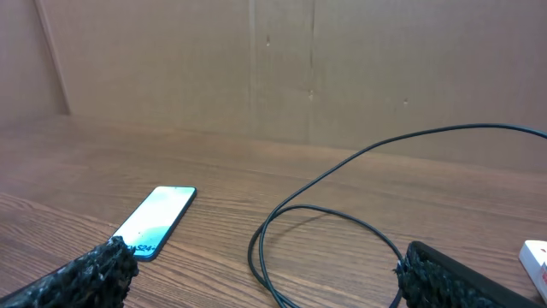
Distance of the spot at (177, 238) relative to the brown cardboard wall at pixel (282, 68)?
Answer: 41.4 centimetres.
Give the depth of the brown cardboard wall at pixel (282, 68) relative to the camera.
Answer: 61.5 centimetres.
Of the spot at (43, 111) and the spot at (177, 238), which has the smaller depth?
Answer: The spot at (177, 238).
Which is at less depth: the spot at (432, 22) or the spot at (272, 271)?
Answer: The spot at (272, 271).
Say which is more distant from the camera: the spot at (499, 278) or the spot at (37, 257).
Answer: The spot at (37, 257).
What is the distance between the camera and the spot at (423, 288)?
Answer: 8.4 centimetres.
